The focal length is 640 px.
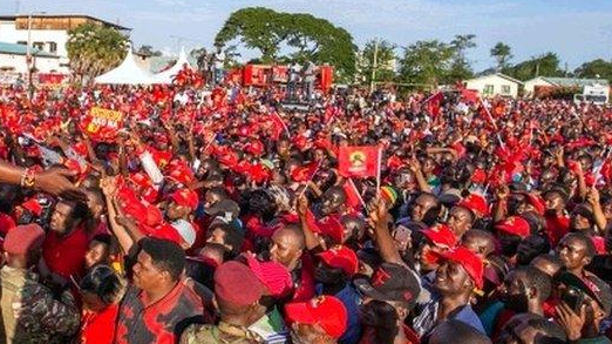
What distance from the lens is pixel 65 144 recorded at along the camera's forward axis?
727 cm

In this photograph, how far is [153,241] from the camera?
3.02m

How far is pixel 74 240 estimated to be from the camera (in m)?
4.48

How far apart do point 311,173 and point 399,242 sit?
3544 millimetres

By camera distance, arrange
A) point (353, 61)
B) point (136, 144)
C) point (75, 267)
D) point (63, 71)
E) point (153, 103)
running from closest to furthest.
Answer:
1. point (75, 267)
2. point (136, 144)
3. point (153, 103)
4. point (63, 71)
5. point (353, 61)

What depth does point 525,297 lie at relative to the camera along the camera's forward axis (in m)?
4.17

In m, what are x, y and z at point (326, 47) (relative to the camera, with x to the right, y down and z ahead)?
(2.08, -13.88, 72.81)

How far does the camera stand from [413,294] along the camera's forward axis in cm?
360

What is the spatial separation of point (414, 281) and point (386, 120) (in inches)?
739

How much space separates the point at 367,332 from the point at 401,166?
20.7ft

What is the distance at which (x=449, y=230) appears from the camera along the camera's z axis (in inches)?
216

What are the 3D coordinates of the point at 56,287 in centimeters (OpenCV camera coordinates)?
(-166, 76, 403)

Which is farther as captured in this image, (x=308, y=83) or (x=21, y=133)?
(x=308, y=83)

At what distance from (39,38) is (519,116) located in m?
57.3

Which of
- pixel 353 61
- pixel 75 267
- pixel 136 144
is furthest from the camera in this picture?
pixel 353 61

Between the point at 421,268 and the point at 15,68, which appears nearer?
the point at 421,268

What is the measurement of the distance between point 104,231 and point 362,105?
2572 cm

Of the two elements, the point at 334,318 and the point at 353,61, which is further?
the point at 353,61

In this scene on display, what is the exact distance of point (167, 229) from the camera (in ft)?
16.3

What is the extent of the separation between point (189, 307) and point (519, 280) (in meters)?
2.23

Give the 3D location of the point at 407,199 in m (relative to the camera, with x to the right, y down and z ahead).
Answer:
(1.25, 0.35, 8.28)

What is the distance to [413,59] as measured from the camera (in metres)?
58.8

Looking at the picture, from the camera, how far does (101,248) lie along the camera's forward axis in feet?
13.9
